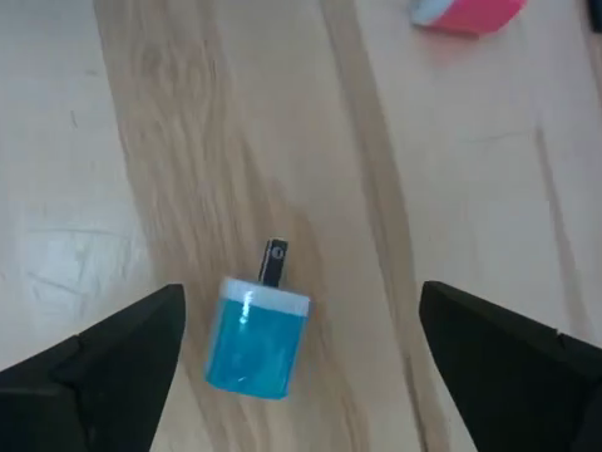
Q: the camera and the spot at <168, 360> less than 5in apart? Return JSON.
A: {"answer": true}
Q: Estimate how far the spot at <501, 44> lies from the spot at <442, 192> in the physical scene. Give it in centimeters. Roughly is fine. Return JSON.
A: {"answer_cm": 8}
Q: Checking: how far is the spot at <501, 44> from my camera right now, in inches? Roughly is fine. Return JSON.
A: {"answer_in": 8}
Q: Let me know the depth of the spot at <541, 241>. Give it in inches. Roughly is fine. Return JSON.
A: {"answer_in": 8}
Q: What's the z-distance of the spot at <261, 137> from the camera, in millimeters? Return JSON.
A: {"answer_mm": 169}
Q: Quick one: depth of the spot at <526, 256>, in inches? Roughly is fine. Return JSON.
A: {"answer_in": 8}
